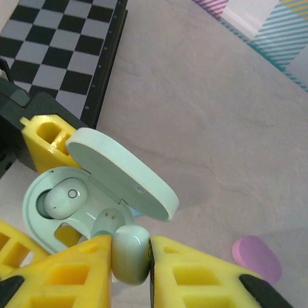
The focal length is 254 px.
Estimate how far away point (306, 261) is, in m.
0.33
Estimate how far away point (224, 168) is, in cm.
38.0
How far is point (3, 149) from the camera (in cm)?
15.6
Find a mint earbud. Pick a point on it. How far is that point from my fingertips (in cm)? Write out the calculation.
Where the fingertips would meet: pixel (131, 249), depth ≈ 9.3 cm
Mint earbud: pixel (130, 251), depth ≈ 8.4 cm
Ahead = object depth - fingertip depth = 8.4 - 9.3 = -0.9 cm
Right of the fingertips ≈ 0.0 cm
Down from the fingertips ≈ -0.3 cm
Straight-line distance = sqrt(ahead^2 + right^2 + down^2) = sqrt((-0.9)^2 + 0.0^2 + (-0.3)^2) = 0.9 cm
